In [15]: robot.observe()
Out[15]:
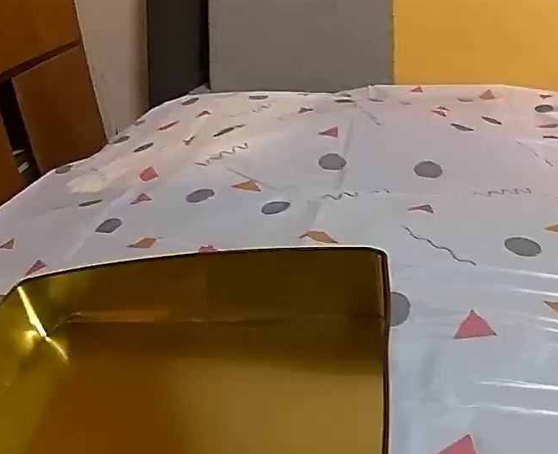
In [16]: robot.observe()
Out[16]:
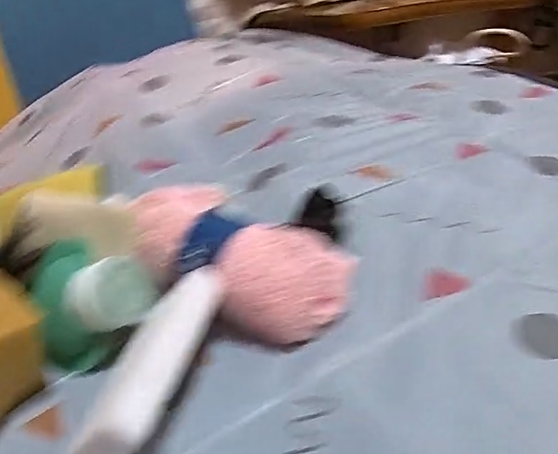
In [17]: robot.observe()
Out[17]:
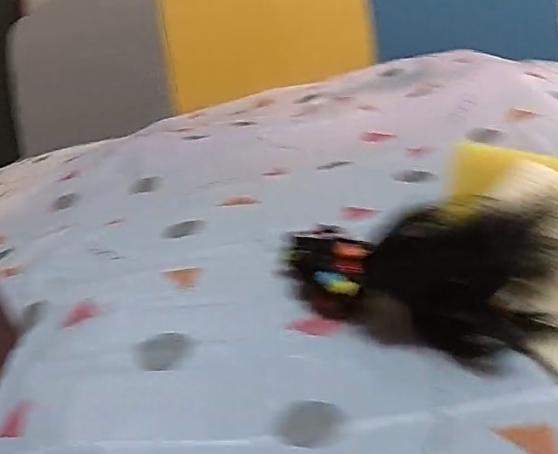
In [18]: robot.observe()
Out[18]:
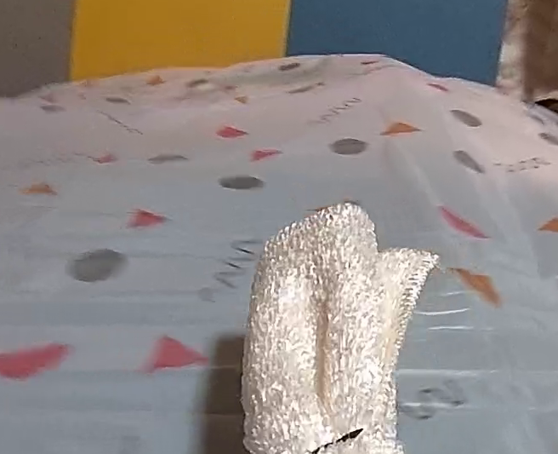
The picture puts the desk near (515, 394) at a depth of 20 cm.
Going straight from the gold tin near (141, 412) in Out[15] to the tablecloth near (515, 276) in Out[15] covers 28 cm.
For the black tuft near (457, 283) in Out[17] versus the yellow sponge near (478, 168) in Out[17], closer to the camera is the black tuft.
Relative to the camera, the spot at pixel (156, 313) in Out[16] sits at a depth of 24 cm.
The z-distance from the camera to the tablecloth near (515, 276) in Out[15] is 36 cm.
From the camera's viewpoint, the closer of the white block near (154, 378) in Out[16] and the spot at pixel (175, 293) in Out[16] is the white block near (154, 378) in Out[16].
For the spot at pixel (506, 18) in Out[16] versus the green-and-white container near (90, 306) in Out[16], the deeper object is the spot at pixel (506, 18) in Out[16].
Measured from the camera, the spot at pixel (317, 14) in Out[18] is 86 cm away.
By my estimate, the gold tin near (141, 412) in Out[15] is 29 cm from the camera.
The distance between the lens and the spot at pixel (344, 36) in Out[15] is 97 cm.
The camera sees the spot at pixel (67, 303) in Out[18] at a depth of 24 cm.
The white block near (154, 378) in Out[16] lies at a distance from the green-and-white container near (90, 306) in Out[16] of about 8 cm.
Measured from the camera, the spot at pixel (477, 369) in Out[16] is 21 cm away.
